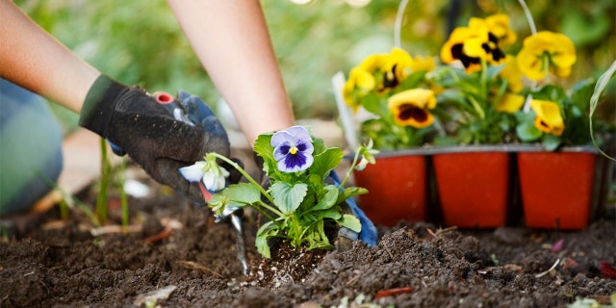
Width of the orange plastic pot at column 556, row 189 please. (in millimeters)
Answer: Around 71 millimetres.
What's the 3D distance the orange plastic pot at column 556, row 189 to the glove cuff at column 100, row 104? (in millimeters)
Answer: Around 458 millimetres.
